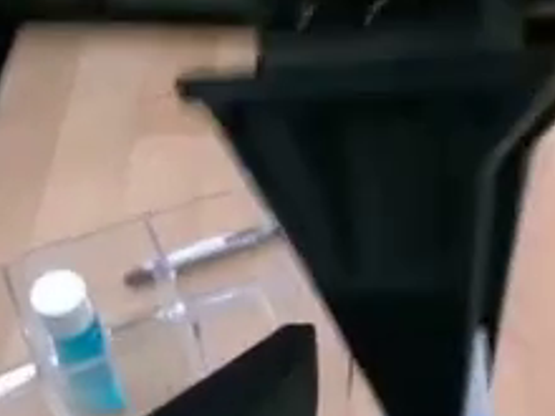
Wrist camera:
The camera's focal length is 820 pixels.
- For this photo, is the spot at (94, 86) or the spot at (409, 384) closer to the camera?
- The spot at (409, 384)
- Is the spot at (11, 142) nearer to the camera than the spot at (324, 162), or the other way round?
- The spot at (324, 162)
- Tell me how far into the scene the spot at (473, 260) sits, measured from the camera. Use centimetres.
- 13.0 centimetres
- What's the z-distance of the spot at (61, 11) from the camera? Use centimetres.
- 63.7 centimetres
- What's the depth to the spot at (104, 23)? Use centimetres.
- 63.6 centimetres
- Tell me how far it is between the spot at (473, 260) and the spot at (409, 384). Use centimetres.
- 2.7 centimetres
